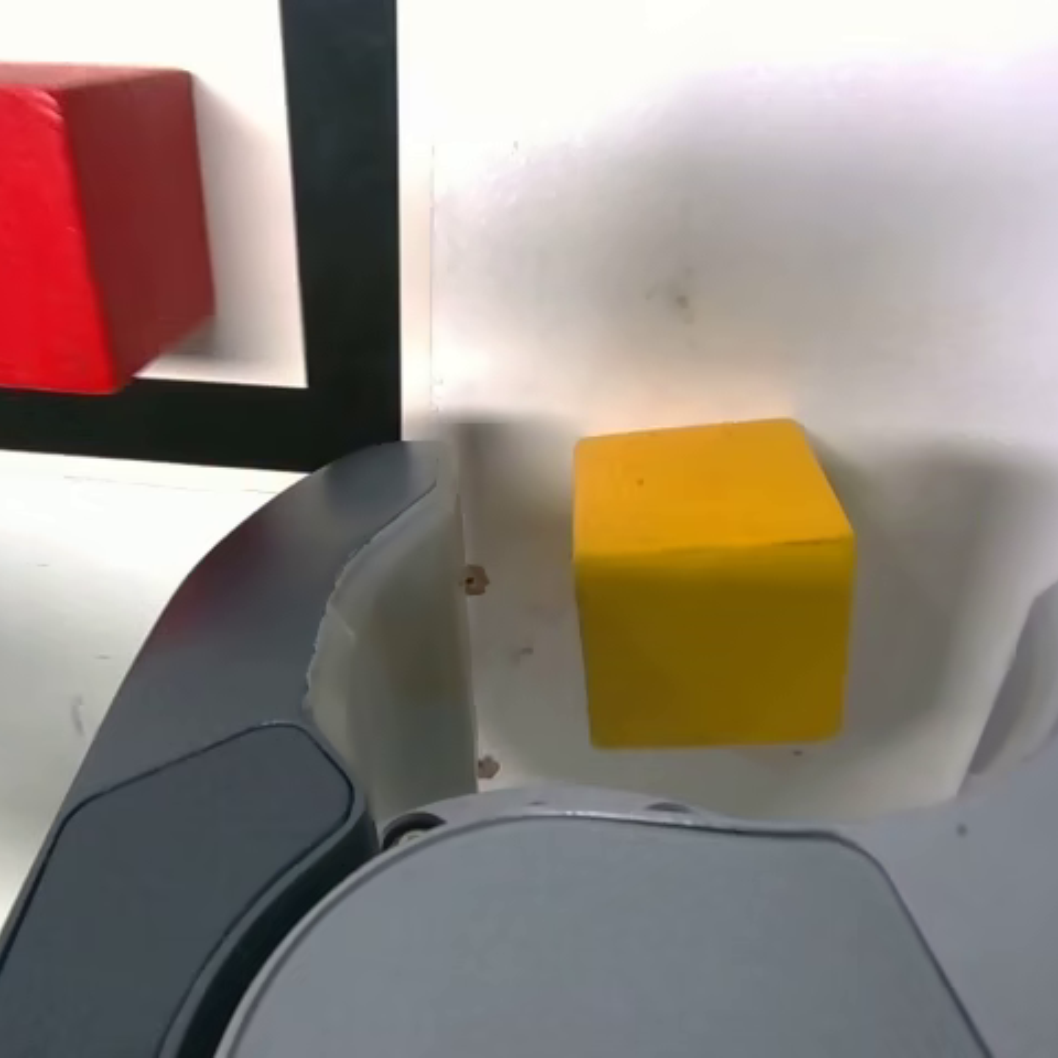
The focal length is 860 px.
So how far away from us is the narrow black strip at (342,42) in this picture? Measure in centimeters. 13.2 centimeters.
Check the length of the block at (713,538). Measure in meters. 0.054 meters.
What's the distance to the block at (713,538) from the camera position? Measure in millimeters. 123 millimeters.
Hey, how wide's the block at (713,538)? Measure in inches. 1.5 inches.
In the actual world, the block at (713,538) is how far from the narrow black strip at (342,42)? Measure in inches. 3.7 inches.
